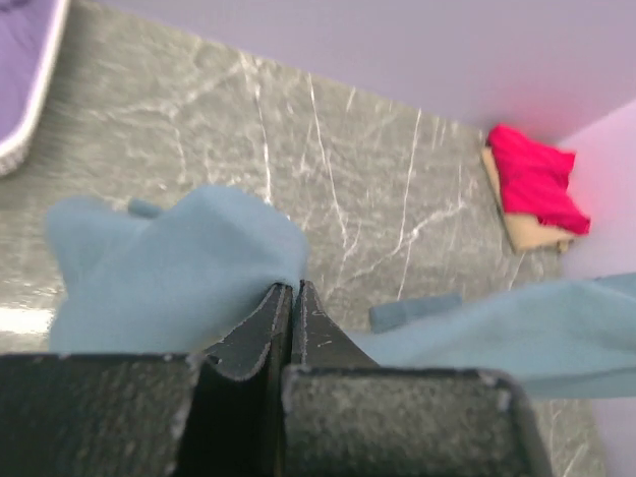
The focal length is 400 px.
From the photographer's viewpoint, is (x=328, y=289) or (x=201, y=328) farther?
(x=328, y=289)

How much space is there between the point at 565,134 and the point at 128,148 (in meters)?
0.882

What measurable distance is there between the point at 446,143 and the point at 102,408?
0.839m

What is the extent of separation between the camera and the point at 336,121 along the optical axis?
691 mm

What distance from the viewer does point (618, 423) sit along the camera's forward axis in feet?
2.318

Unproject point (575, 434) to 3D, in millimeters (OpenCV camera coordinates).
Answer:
(449, 343, 690)

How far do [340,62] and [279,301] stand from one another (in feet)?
2.159

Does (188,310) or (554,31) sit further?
(554,31)

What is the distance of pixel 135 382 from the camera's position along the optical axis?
0.106 feet

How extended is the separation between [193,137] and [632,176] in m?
0.801

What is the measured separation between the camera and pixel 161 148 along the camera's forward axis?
0.540 m

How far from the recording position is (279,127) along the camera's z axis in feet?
2.084

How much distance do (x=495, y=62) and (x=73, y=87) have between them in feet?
2.172

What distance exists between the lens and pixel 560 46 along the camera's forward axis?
0.661m

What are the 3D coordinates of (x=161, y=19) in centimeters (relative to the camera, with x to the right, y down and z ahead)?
(-24.0, -33.4, 60.2)

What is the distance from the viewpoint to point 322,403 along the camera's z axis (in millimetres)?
32

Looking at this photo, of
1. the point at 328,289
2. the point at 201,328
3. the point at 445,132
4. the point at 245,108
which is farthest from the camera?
the point at 445,132

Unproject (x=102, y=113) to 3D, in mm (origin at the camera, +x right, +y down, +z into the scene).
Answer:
(-286, -166, 521)

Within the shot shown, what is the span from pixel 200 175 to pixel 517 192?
58.4cm

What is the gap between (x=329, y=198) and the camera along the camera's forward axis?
0.631 metres

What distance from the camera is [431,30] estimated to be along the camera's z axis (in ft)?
2.065

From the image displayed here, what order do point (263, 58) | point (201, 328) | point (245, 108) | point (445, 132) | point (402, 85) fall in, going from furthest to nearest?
point (445, 132) → point (402, 85) → point (263, 58) → point (245, 108) → point (201, 328)

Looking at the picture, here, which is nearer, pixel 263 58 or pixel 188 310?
pixel 188 310
